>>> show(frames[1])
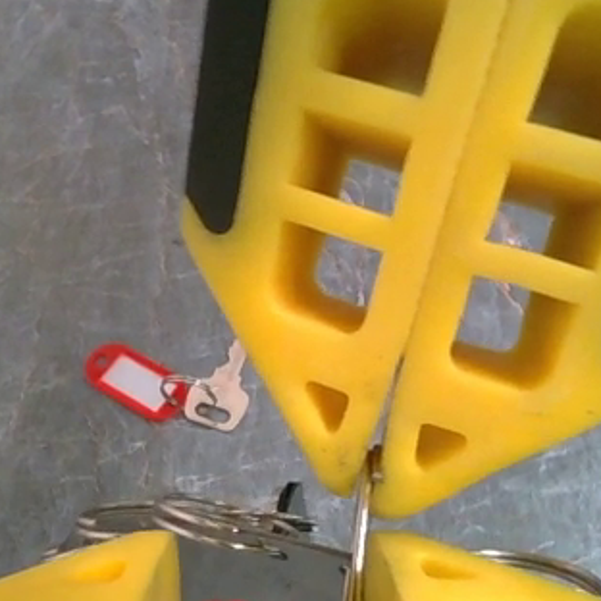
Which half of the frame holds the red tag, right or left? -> left
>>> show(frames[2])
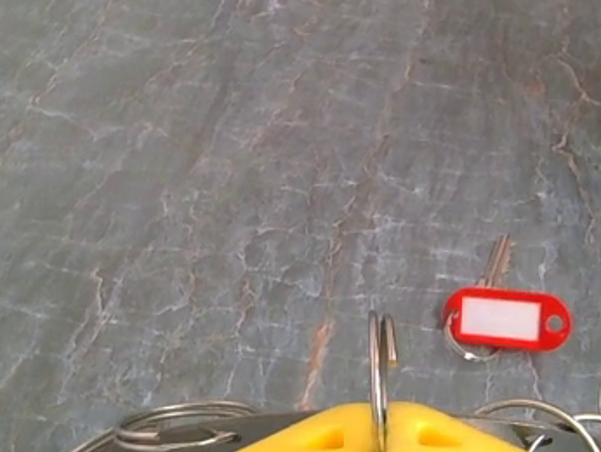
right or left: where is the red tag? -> right
